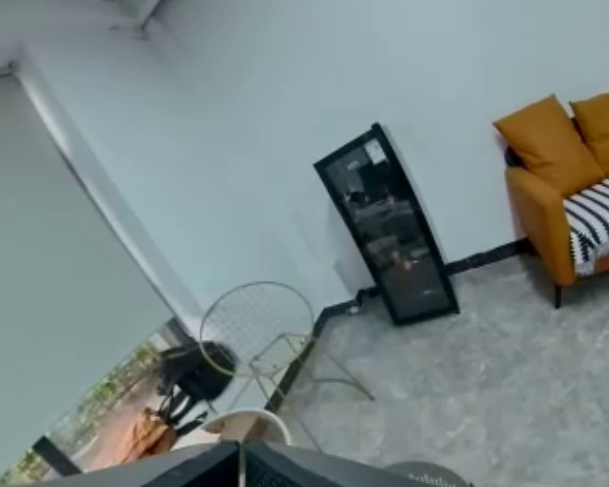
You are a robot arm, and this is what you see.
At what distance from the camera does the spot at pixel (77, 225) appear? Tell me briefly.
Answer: Close to 44.4 inches.
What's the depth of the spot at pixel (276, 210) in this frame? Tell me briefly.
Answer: I'd say 83.6 inches.
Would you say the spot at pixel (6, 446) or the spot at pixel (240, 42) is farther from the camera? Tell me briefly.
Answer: That would be the spot at pixel (240, 42).
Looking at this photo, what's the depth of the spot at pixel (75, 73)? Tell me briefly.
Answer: It's about 48.0 inches away.
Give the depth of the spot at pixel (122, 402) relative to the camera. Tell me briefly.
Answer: I'd say 43.5 inches.
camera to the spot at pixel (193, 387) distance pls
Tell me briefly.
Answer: It's 43.0 inches away.
